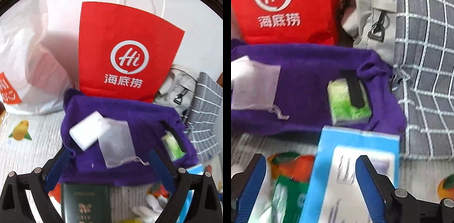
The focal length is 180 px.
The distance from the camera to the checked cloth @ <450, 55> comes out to 26.3 centimeters.
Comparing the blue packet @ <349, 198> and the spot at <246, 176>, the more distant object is the blue packet @ <349, 198>.
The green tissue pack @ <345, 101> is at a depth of 25.2 centimeters.
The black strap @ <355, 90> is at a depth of 26.6 centimeters.
